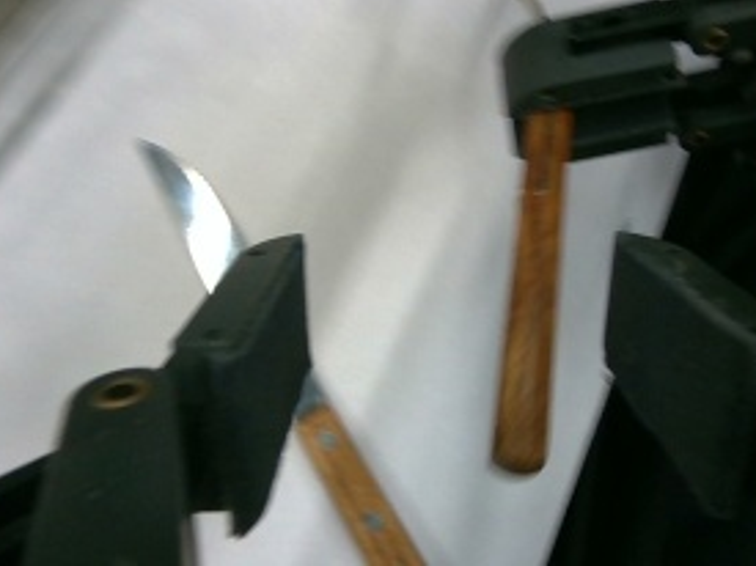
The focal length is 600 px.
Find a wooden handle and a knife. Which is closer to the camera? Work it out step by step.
Wooden handle: at (375, 523), depth ≈ 17.6 cm
Knife: at (215, 243), depth ≈ 20.2 cm
Comparison: 17.6 < 20.2
Answer: wooden handle
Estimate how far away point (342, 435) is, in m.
0.183
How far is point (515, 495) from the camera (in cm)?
19.7
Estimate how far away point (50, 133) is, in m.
0.202
